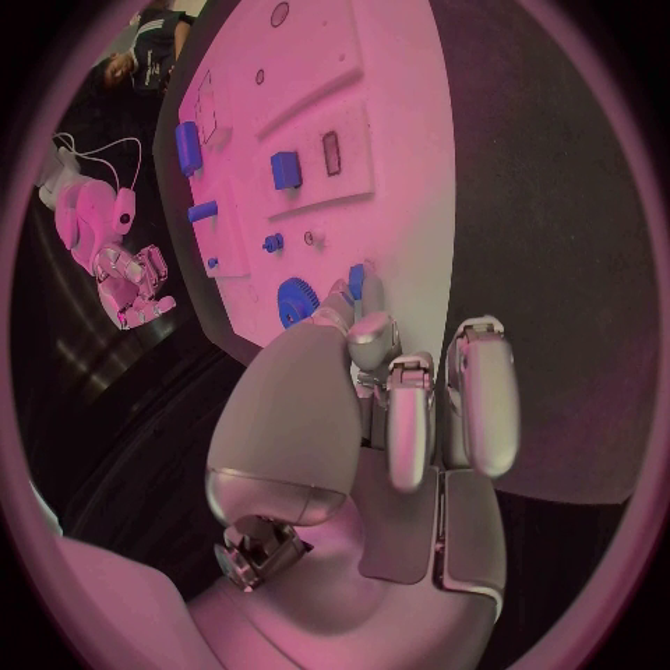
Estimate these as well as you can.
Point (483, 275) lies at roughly 9.8 centimetres from the camera.
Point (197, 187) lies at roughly 22.5 centimetres from the camera.
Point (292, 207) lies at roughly 14.6 centimetres from the camera.
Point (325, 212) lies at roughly 14.1 centimetres from the camera.
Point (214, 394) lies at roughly 70.2 centimetres from the camera.
